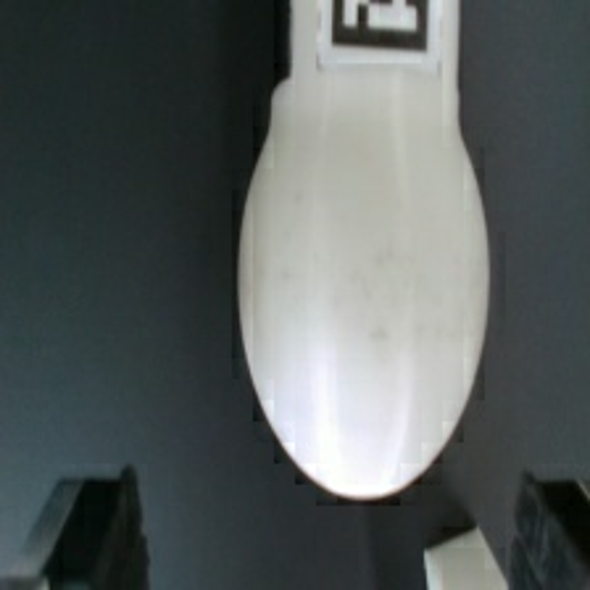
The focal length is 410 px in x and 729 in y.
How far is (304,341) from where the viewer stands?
0.272ft

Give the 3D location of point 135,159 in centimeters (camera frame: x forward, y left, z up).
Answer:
(12.9, 5.0, 2.3)

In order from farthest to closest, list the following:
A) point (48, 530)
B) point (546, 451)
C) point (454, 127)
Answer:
point (546, 451)
point (454, 127)
point (48, 530)

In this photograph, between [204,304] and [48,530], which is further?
[204,304]

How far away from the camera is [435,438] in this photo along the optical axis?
0.087 m

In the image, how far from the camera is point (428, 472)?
149 mm

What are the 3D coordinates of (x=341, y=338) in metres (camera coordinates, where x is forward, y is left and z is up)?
(0.080, -0.008, -0.005)

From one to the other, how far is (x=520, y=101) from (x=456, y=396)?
0.076 metres

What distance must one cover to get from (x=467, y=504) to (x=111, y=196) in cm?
13.5

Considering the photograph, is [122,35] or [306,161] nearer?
[306,161]

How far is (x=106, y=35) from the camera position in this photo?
123mm

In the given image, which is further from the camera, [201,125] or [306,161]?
[201,125]

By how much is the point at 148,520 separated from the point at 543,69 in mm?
155

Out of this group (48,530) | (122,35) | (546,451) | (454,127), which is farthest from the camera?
(546,451)

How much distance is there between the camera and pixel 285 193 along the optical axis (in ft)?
0.277

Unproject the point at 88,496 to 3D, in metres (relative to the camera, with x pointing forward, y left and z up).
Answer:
(0.075, 0.038, -0.021)

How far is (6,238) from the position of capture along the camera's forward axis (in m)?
0.130

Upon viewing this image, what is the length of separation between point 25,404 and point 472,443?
0.500 ft

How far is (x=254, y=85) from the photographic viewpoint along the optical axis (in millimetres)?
128

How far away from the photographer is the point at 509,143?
0.135 m

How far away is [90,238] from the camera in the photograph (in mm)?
131

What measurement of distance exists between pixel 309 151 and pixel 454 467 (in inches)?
3.90
